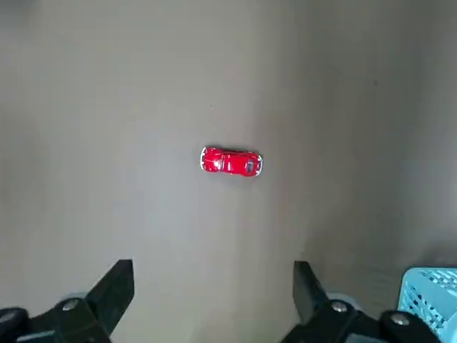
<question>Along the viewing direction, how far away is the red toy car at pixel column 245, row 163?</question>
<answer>19.9 in</answer>
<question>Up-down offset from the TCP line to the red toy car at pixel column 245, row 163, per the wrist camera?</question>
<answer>up by 1.0 in</answer>
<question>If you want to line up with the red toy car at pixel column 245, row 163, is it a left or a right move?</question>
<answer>right</answer>
